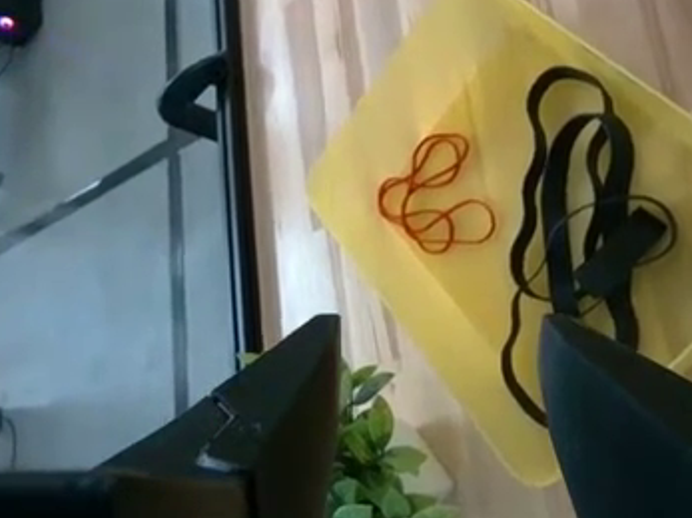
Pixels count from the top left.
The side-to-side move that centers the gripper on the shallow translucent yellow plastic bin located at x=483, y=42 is 0.05 m right.
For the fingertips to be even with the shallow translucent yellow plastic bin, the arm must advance 0.36 m.
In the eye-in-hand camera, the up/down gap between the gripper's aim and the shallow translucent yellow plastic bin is 0.03 m up.
